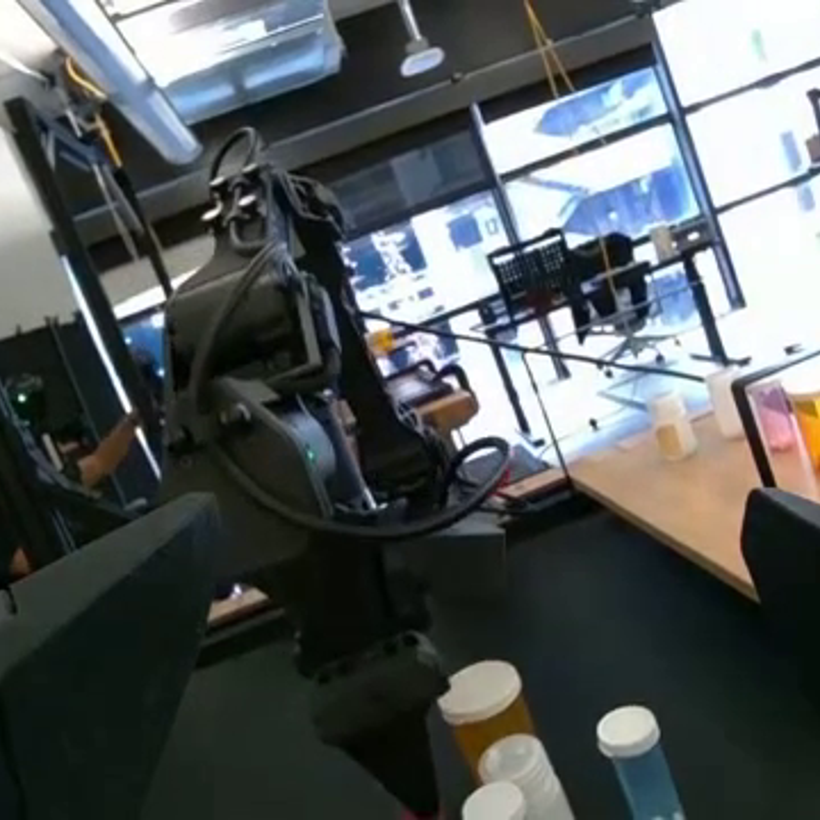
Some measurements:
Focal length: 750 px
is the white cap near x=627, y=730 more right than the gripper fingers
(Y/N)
Y
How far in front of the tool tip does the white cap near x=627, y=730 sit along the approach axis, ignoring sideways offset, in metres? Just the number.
0.155
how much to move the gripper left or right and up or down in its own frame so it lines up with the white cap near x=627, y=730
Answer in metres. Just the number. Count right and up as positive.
[0.073, -0.186]
